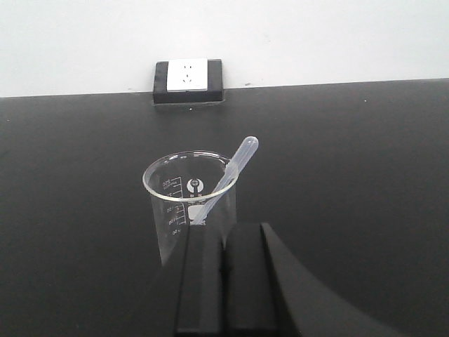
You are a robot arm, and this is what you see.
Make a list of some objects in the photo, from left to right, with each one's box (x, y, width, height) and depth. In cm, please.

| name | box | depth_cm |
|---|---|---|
| black power outlet box | [153, 59, 70, 45] | 73.3 |
| translucent plastic dropper | [191, 136, 68, 89] | 25.5 |

